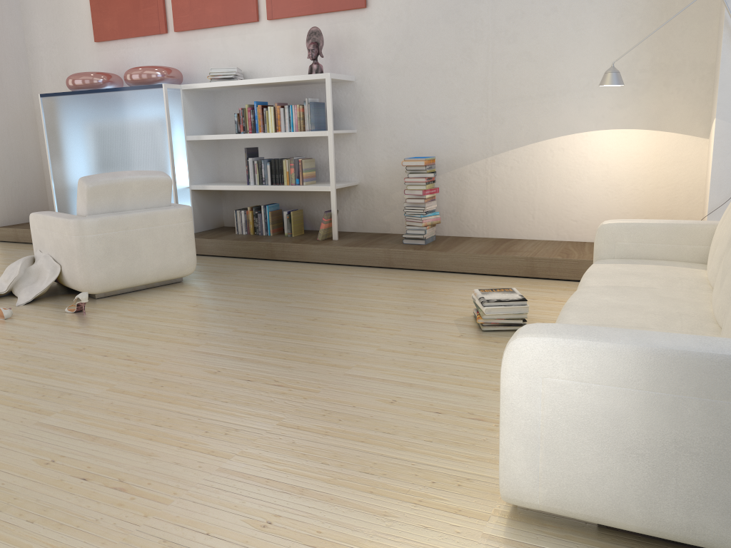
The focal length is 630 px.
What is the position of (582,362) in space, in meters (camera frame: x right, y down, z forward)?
(0.53, 0.22, 1.55)

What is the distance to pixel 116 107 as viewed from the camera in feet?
19.7

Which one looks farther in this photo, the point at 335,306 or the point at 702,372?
the point at 335,306

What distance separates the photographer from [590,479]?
1.60m

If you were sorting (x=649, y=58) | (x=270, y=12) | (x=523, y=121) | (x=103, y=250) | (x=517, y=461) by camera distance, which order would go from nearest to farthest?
(x=517, y=461) → (x=103, y=250) → (x=649, y=58) → (x=523, y=121) → (x=270, y=12)

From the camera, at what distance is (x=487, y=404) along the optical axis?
2.52 m

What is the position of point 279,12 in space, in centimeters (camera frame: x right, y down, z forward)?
(-78, -238, 575)

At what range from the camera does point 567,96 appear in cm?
487

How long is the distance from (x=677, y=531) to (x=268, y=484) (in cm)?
116

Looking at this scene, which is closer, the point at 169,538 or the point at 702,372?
the point at 702,372

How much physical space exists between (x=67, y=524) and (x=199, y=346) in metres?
1.55

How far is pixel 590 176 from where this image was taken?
16.1 ft

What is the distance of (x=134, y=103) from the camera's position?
589 cm

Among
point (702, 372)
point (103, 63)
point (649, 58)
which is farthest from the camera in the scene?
point (103, 63)

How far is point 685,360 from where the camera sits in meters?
1.44

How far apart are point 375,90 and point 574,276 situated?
94.5 inches

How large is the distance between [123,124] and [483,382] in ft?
15.4

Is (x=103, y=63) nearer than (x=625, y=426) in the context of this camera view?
No

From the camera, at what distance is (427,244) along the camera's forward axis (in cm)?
516

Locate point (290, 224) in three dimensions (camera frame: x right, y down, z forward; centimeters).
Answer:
(-68, -45, 575)

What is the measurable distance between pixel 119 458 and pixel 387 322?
1.78 metres

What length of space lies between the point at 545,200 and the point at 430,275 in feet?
3.89

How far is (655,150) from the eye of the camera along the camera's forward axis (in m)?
4.68
